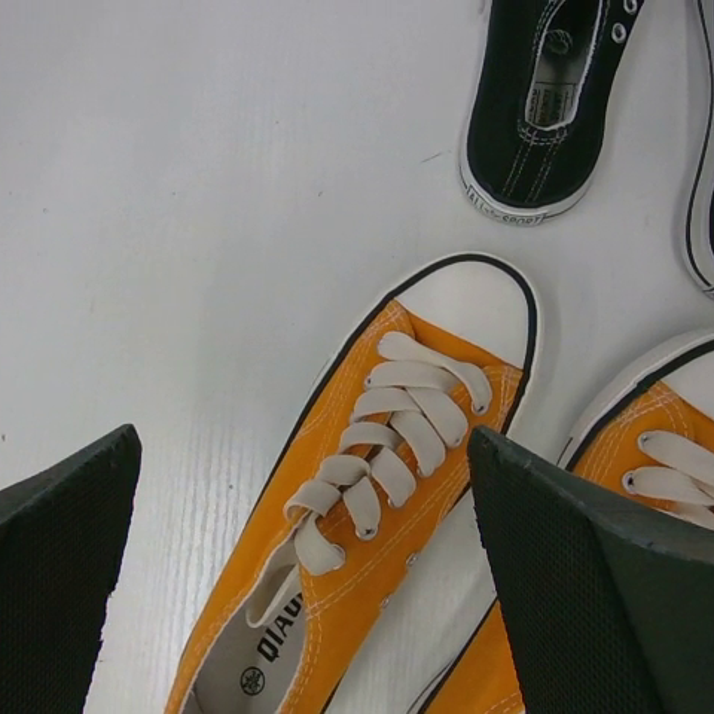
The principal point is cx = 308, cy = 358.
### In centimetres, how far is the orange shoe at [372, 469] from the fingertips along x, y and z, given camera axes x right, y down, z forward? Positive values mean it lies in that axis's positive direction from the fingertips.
(2.6, 2.1, 7.0)

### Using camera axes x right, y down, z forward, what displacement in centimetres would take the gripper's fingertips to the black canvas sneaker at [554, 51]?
(10.9, -15.5, 10.3)

